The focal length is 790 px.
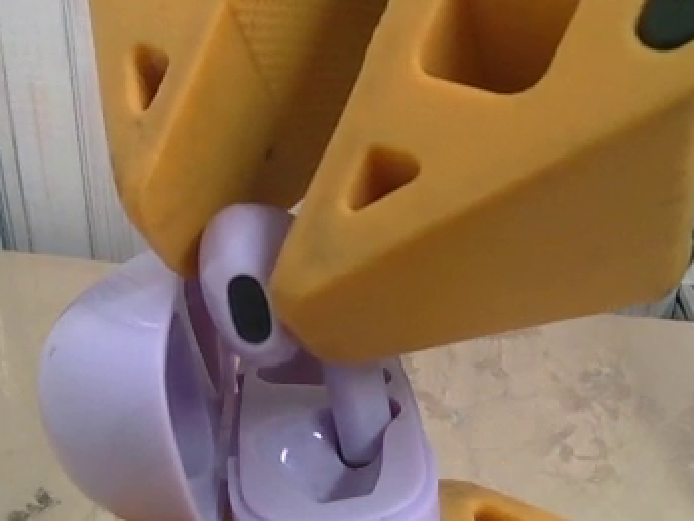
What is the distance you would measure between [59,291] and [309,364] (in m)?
0.673

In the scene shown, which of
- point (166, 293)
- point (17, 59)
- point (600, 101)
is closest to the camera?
point (600, 101)

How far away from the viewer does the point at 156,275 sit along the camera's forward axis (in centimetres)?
7.8

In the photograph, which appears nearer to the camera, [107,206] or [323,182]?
[323,182]

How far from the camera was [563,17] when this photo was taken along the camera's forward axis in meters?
0.061

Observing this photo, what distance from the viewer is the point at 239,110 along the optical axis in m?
0.077

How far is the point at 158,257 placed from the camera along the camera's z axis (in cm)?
8.2

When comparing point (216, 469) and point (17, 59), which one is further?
point (17, 59)

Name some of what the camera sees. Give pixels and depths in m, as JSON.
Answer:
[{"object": "purple earbud", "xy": [245, 295], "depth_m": 0.071}, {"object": "lid", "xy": [122, 400], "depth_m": 0.066}]

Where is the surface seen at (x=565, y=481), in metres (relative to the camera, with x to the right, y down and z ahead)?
(0.136, 0.137, 0.494)

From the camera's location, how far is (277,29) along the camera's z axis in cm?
7.7

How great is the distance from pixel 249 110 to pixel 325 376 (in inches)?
1.08

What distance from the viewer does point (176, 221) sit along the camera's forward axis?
75 millimetres

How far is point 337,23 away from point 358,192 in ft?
0.102

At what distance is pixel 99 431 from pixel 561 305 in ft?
0.140

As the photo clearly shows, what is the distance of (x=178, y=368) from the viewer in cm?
7.3

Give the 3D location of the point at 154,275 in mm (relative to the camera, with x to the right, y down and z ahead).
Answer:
(-19, 1, 78)

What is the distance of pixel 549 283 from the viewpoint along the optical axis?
69 mm
